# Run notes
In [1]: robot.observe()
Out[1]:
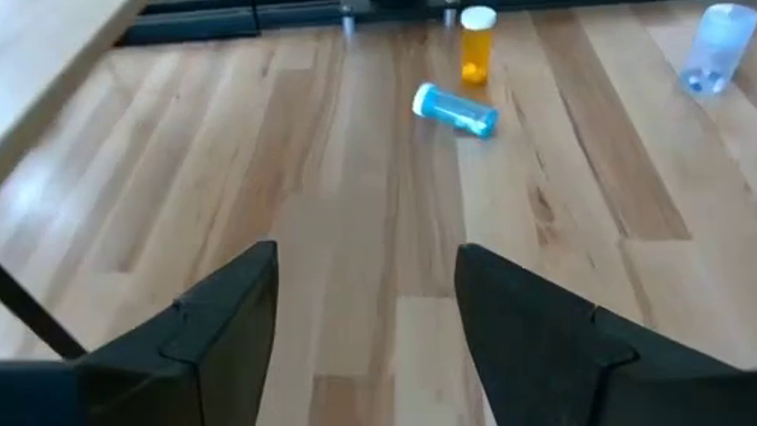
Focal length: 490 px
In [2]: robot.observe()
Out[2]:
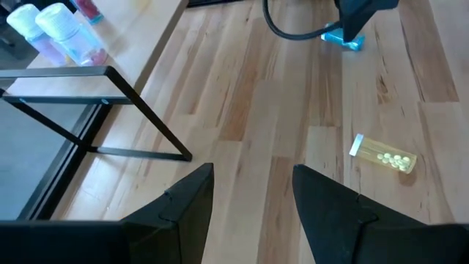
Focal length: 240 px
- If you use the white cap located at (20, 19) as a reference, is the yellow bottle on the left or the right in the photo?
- Right
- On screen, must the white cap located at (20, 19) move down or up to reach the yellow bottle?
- Down
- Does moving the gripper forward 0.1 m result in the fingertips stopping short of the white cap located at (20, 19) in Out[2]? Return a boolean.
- True
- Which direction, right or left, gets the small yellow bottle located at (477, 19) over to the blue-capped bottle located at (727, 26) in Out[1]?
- Right
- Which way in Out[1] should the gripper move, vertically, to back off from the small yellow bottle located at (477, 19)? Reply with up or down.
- Down
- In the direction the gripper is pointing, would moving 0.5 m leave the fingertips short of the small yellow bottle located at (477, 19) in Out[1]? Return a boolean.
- False
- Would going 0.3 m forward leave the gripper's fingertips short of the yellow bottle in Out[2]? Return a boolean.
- False
